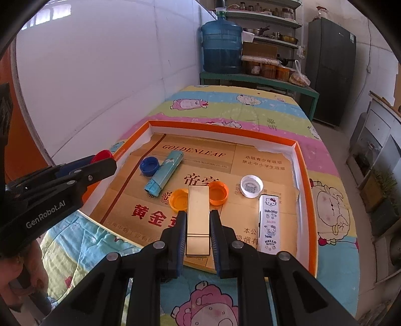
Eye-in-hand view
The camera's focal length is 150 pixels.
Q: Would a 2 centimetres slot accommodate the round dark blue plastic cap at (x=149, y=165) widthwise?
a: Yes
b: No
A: b
